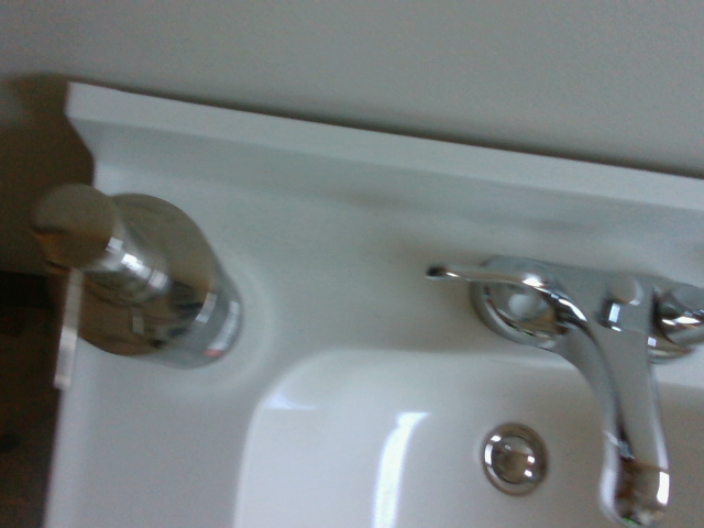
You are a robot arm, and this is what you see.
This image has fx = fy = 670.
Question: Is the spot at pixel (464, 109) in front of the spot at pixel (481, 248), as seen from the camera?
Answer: Yes

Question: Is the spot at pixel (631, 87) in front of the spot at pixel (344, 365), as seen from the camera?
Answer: Yes

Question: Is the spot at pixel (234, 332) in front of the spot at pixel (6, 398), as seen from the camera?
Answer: Yes

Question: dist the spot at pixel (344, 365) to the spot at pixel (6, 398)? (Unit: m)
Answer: 0.942 m

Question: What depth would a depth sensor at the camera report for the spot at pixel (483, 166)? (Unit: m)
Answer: 0.363 m

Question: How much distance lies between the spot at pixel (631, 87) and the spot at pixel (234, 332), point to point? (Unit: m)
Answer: 0.239 m

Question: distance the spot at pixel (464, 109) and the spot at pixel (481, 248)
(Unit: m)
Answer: 0.098 m

